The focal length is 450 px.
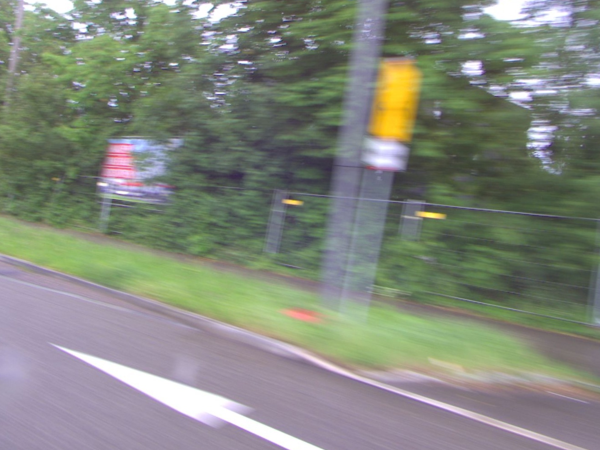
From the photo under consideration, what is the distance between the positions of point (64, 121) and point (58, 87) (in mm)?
1864

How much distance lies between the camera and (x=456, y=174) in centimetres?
1202

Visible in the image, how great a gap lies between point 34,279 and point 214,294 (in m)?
3.35

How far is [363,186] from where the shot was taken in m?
11.5

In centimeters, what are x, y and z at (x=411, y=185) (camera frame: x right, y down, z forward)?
(311, -105, 1283)

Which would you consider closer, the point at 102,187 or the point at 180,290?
the point at 180,290

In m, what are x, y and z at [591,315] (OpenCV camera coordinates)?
(5.09, 1.52, 8.22)

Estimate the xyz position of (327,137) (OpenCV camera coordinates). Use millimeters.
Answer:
(620, -1968, 10597)

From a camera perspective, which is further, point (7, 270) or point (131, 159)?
point (131, 159)

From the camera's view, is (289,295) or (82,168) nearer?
(289,295)

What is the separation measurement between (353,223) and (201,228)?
4.44 meters

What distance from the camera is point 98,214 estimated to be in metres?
16.1

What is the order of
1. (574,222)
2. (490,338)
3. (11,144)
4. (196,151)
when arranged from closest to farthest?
(490,338), (574,222), (196,151), (11,144)

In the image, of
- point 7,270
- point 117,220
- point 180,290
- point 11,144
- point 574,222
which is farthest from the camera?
point 11,144

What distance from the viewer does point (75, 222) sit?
1595 cm

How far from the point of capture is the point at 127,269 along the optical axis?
7.29 metres

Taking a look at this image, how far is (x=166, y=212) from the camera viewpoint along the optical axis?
1317 centimetres

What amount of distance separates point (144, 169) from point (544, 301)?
1253 cm

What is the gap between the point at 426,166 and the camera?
515 inches

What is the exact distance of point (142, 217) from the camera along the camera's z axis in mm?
15166

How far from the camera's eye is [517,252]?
36.0 feet

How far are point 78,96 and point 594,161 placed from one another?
1702cm

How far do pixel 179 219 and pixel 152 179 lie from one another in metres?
1.70
